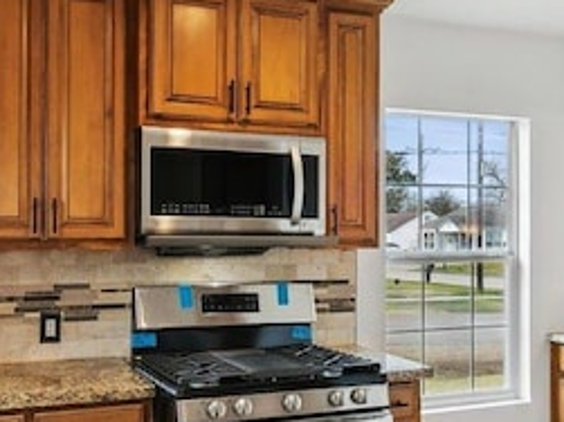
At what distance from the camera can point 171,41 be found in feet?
9.67

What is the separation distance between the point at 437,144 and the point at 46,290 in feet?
6.81

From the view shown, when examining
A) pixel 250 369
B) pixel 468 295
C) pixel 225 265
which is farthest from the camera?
pixel 468 295

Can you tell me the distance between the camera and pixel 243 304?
3276 millimetres

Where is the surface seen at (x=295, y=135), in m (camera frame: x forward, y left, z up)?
(3.15, -0.05, 0.30)

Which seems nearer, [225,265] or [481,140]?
[225,265]

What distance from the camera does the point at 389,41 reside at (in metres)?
3.86

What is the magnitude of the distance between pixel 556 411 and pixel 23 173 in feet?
9.76

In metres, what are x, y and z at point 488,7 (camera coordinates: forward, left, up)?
(3.69, -0.95, 0.93)

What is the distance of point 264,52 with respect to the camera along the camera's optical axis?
3120 millimetres

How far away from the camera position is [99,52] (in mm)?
2918

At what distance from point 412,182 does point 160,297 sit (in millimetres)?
1494

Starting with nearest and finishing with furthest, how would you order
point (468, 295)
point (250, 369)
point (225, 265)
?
point (250, 369) → point (225, 265) → point (468, 295)

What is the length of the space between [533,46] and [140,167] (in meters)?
2.36

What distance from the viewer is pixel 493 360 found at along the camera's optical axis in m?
4.16

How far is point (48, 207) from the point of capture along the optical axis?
280 cm

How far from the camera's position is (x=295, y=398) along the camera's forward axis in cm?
262

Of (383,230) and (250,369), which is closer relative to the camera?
(250,369)

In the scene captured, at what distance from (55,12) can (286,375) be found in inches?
60.2

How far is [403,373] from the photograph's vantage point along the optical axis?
2.96 meters

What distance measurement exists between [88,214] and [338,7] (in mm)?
1332

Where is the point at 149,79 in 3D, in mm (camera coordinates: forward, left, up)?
(2914, 488, 480)

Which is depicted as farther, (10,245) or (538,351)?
(538,351)
